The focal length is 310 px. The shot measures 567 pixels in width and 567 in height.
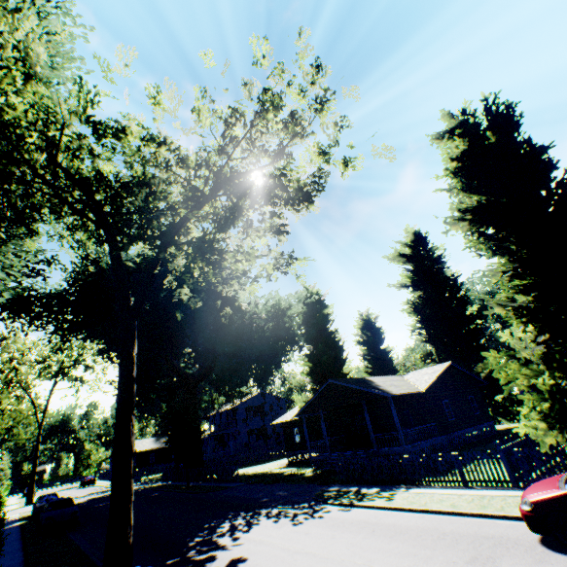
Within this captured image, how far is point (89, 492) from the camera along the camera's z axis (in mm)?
43115

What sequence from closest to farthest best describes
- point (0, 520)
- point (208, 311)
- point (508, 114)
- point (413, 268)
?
1. point (0, 520)
2. point (508, 114)
3. point (208, 311)
4. point (413, 268)

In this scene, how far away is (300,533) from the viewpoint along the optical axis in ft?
36.6

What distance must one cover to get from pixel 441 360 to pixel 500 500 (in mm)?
27253

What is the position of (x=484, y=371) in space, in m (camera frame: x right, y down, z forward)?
(22.80, 9.95, 35.77)

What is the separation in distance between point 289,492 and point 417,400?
538 inches

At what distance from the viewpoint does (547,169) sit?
12206 millimetres

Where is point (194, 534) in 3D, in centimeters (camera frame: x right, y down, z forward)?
(-379, 1070, 1332)

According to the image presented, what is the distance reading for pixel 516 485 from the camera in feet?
39.5

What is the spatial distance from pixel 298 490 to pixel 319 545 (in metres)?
9.81

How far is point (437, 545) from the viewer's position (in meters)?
8.37

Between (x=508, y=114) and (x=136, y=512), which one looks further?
(x=136, y=512)

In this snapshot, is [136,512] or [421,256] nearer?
[136,512]

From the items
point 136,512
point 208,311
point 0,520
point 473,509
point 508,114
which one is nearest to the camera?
point 473,509

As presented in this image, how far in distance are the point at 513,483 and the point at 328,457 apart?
56.2 feet

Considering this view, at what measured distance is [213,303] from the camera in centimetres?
3432

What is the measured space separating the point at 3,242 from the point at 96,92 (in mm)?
20537

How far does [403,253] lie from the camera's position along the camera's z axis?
41017 millimetres

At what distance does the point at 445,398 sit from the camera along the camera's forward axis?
27.4 metres

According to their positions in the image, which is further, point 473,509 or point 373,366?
point 373,366

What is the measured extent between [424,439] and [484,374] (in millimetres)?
17639

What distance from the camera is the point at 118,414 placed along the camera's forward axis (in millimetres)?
6983

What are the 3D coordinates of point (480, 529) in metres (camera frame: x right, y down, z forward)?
(5.54, 6.93, 8.92)
